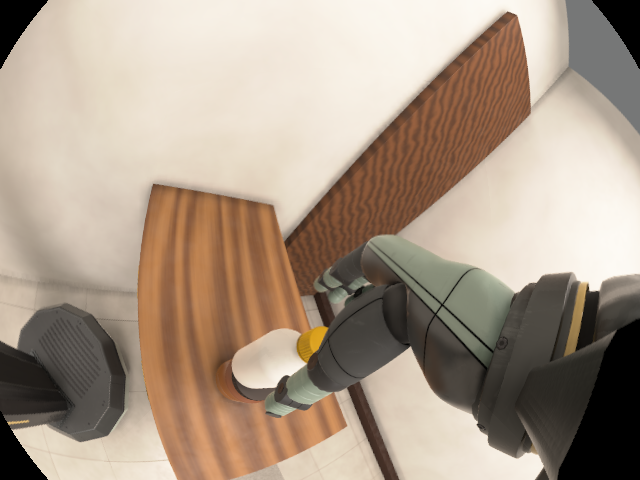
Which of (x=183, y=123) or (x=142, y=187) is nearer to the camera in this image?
(x=183, y=123)

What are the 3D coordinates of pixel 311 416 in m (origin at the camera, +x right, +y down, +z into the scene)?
(-0.019, 0.388, 0.370)

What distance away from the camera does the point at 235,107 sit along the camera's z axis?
401mm

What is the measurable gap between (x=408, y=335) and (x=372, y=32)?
0.563 metres

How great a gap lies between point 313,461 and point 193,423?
3.760 ft

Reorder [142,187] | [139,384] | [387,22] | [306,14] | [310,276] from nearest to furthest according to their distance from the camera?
1. [306,14]
2. [387,22]
3. [142,187]
4. [139,384]
5. [310,276]

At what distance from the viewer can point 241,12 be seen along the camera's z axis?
0.733 feet

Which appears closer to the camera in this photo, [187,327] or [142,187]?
[187,327]

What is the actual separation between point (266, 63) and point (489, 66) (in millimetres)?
661

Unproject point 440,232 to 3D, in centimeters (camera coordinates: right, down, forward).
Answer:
(63.5, -4.0, 103.2)

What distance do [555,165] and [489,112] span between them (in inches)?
18.95

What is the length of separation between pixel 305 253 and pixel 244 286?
0.536 m

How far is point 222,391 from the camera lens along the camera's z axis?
289 mm

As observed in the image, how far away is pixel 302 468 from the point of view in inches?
29.38

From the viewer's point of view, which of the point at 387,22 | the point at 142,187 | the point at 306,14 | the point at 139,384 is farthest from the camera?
the point at 139,384

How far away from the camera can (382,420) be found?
1.093 meters

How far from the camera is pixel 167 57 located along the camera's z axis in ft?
0.782

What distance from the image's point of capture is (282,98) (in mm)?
423

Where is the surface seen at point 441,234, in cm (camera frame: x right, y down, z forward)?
(63.8, -2.9, 102.6)

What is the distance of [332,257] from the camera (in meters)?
1.148

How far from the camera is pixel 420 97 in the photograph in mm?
488

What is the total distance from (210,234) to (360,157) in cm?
49.6

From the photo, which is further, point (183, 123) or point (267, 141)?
point (267, 141)
